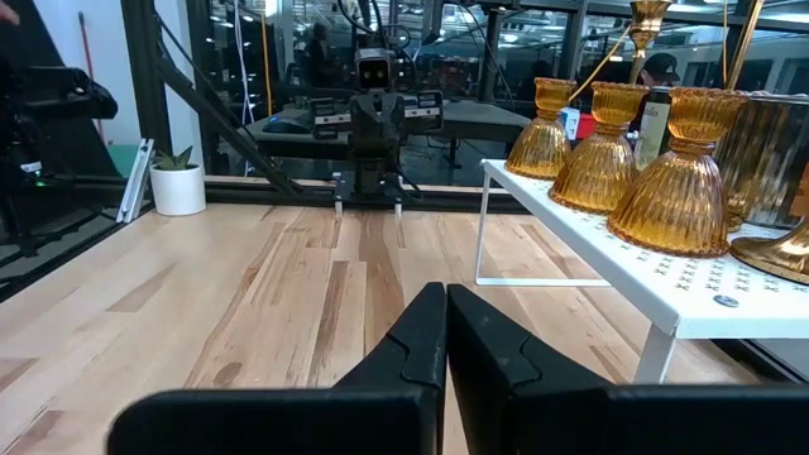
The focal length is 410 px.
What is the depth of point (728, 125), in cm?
22.7
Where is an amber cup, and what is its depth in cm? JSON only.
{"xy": [540, 151], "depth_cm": 38.8}
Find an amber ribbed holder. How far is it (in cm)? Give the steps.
Pixel: (670, 215)
Opposite edges: (665, 252), (685, 89)
Span in the image = √((685 - 665)² + (252 - 89)²) = 164 px
Physical span ≈ 9.2 cm
Depth = focal length · physical span / span in the image = 410 · 9.2 / 164 = 23.0 cm
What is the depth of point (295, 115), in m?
1.19
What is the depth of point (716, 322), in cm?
17.4
